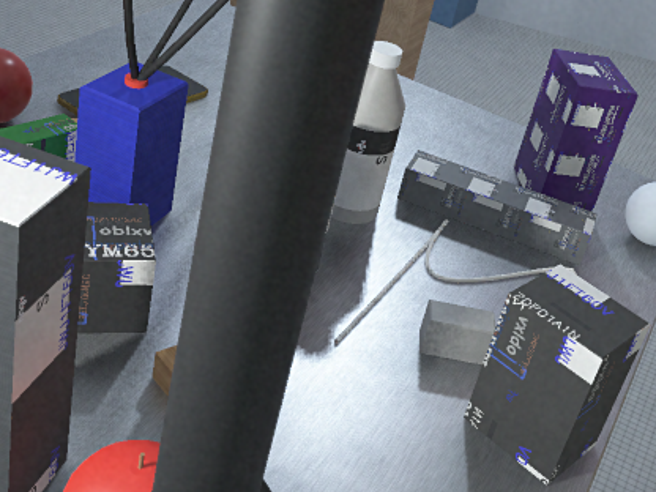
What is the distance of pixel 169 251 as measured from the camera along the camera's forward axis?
842 mm

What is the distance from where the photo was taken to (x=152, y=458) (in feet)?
1.83

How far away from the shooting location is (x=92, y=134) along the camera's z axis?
79.2 centimetres

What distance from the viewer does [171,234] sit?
0.86 meters

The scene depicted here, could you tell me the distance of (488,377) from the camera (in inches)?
27.96

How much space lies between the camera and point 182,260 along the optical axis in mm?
835

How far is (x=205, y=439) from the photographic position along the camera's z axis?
1.168ft

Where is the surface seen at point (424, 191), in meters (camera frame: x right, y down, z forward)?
(0.097, -0.055, 0.969)

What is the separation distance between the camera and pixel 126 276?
71.9 cm

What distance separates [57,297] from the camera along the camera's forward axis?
1.767 ft

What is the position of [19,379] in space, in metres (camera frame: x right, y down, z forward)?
(-0.161, 0.069, 0.530)
